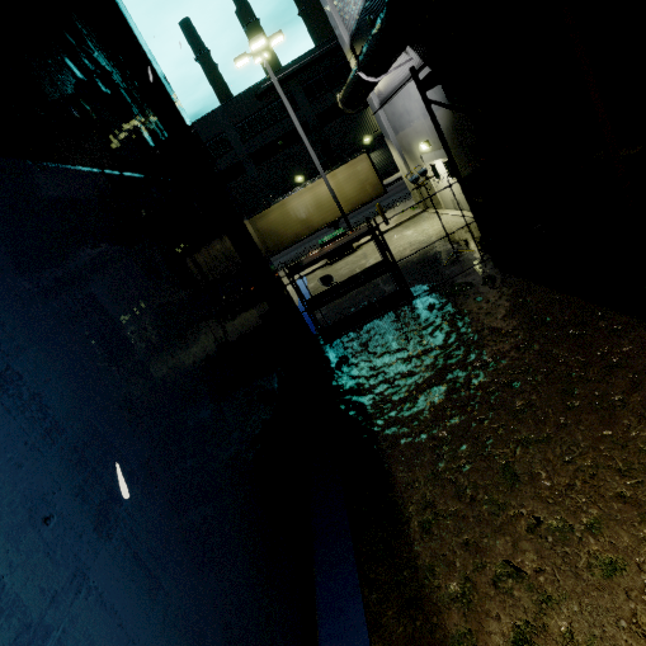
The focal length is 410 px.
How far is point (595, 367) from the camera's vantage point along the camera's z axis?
552 centimetres

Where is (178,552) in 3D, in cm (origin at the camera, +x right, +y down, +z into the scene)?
(-97, 151, 273)

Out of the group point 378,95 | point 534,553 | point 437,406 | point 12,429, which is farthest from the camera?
point 378,95

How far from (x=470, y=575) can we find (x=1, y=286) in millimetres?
4468

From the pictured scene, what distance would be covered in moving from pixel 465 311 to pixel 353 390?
9.35 feet

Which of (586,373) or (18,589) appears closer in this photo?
(18,589)

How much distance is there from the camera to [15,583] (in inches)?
66.2

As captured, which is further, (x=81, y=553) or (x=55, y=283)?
(x=55, y=283)

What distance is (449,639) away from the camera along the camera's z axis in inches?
143

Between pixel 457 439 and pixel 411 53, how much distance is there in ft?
39.6

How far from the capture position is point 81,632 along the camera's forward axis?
187 cm

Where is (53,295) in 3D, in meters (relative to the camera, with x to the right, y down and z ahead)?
(-1.87, -0.20, 2.69)

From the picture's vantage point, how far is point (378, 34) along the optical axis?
9705 mm

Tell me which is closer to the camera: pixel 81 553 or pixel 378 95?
pixel 81 553

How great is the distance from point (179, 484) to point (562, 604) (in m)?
3.15

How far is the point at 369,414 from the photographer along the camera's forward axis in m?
7.00

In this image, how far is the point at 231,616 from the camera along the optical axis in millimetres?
2969

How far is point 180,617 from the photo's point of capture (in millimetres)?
2497

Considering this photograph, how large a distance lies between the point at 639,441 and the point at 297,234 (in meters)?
21.2

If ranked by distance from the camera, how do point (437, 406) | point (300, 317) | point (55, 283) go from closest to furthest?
point (55, 283) < point (437, 406) < point (300, 317)

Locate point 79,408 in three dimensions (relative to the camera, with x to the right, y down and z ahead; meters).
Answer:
(-1.52, 0.52, 2.45)

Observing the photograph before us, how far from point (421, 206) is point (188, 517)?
1858 centimetres

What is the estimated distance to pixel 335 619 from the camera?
4170 millimetres
